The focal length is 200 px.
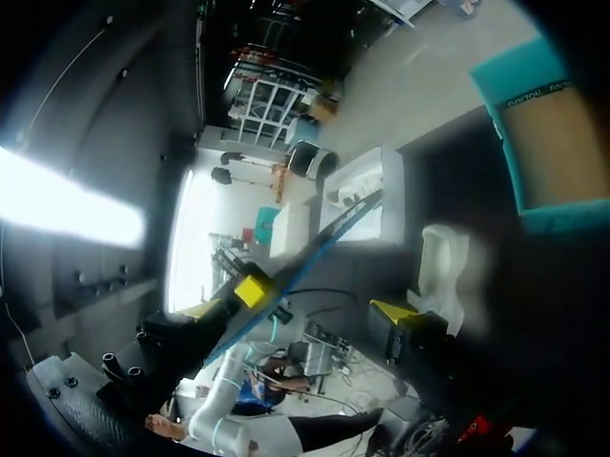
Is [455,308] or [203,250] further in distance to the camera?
[203,250]

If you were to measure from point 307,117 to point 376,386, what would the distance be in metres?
4.296

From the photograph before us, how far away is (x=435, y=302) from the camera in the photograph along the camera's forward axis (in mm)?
279

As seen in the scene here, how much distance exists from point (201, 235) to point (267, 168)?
87.94 inches

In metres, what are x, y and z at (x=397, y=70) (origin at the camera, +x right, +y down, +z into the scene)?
(1.074, -1.721, 1.468)

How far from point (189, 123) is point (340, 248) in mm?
4897

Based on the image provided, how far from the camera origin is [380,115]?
1.763 metres

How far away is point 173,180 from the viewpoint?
13.349ft

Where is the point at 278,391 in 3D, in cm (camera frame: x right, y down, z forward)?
(-25.2, 203.9, 191.5)

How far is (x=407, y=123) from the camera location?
4.576ft

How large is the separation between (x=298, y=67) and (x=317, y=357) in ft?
13.752

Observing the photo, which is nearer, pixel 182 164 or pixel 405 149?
pixel 405 149

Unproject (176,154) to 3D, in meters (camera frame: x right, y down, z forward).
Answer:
(-3.031, -1.863, 4.087)

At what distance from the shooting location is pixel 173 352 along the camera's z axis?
5.5cm

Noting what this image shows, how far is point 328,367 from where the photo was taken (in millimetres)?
1843

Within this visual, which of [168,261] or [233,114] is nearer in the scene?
[233,114]

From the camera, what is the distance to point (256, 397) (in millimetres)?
1617

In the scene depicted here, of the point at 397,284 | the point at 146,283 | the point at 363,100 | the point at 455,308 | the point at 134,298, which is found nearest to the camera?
the point at 455,308

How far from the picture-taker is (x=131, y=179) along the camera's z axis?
2685 millimetres

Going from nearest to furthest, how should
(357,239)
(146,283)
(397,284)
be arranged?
(397,284), (357,239), (146,283)

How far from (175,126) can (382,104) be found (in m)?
4.214

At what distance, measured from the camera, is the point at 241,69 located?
225.1 cm

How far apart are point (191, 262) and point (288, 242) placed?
379.7 centimetres
